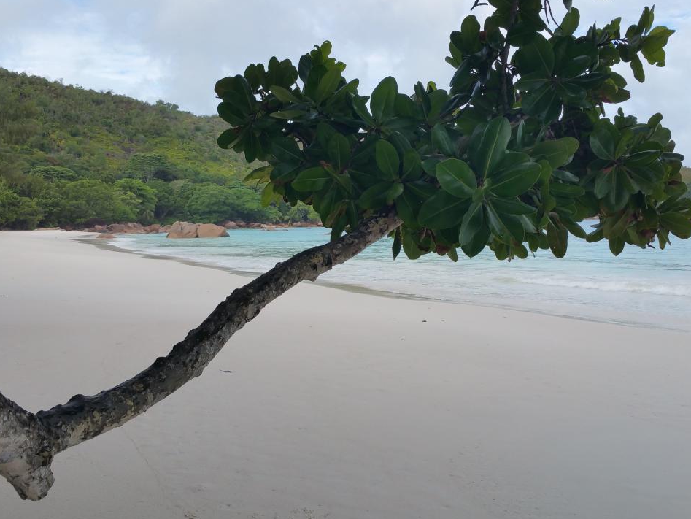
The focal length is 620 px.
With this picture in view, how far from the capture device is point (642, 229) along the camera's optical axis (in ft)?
5.10

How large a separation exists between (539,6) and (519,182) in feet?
2.39

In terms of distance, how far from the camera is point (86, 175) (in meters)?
59.1

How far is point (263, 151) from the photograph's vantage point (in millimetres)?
1675

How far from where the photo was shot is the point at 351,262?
1877 centimetres

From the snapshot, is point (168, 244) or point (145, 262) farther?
point (168, 244)

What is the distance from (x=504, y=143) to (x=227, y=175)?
76.3 meters

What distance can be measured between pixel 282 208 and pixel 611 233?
76278 mm

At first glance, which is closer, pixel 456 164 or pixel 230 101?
pixel 456 164

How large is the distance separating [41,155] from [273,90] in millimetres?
65368

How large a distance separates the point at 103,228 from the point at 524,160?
174ft

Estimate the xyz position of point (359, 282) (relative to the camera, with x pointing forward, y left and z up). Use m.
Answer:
(12.35, -0.28, -0.45)

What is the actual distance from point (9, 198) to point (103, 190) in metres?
11.7

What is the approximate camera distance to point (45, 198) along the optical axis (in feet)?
150

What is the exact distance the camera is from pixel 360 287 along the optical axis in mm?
11191

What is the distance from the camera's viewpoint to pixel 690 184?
49477 millimetres

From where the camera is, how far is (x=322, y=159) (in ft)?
4.71

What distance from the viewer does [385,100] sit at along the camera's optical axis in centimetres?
135

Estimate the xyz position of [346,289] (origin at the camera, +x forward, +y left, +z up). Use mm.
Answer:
(10590, -12, -512)

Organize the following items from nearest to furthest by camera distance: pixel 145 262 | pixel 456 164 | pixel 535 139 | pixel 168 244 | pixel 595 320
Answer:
pixel 456 164
pixel 535 139
pixel 595 320
pixel 145 262
pixel 168 244

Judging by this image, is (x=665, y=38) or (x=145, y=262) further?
(x=145, y=262)

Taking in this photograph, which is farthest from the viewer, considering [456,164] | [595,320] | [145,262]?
[145,262]

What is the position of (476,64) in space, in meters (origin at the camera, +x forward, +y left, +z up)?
(1.54, -0.33, 0.48)
